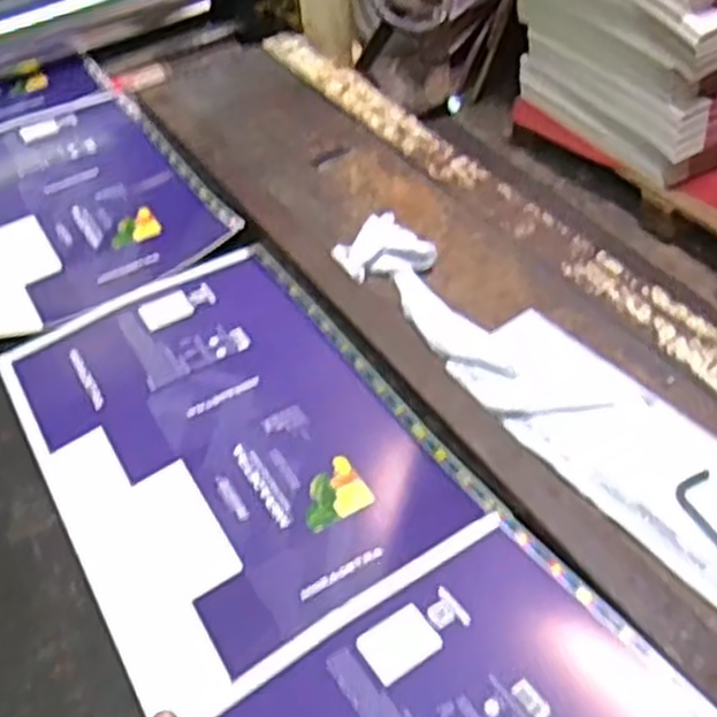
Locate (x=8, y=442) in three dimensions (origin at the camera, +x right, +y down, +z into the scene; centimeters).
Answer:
(-31.2, 7.4, 78.8)

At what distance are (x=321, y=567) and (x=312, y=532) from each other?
31mm

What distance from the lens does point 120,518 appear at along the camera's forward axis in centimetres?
71.8

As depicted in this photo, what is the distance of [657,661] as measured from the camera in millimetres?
555

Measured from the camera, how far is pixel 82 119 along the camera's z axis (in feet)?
3.89

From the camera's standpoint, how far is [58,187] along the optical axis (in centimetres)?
106.8

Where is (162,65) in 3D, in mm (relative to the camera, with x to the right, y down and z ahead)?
(-288, -432, 1275)

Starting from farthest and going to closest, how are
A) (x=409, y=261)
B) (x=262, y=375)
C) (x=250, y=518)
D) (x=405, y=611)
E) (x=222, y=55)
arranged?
(x=222, y=55) → (x=409, y=261) → (x=262, y=375) → (x=250, y=518) → (x=405, y=611)

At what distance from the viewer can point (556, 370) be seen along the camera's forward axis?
0.77 meters

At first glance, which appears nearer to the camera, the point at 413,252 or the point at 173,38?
the point at 413,252

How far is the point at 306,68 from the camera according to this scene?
1.22 meters

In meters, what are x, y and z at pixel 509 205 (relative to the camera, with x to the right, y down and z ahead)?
(0.168, -0.170, 0.964)

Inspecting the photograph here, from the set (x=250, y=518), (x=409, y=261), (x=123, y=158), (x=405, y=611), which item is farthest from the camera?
(x=123, y=158)

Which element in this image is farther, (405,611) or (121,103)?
(121,103)

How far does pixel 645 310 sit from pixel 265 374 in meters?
0.36

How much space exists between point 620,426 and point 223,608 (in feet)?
1.15

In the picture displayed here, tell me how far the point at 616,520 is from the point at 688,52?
1.41 meters

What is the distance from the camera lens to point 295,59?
1.25 m

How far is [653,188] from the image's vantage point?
6.797 ft

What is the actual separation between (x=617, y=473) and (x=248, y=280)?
418 millimetres

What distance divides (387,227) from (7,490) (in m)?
0.45

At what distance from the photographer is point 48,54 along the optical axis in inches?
51.17

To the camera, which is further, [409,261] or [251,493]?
[409,261]
